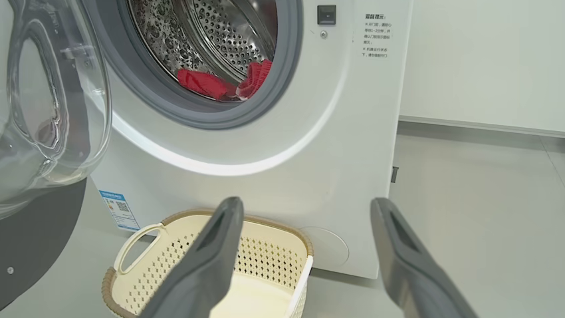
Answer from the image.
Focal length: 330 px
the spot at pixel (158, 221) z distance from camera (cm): 67.0
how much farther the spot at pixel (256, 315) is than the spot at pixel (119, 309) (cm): 13.4
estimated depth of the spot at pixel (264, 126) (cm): 50.3
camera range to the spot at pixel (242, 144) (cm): 52.9
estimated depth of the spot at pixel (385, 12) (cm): 37.0
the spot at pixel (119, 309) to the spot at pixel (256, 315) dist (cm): 23.2
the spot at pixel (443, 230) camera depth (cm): 71.4
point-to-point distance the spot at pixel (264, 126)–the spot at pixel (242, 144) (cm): 5.2
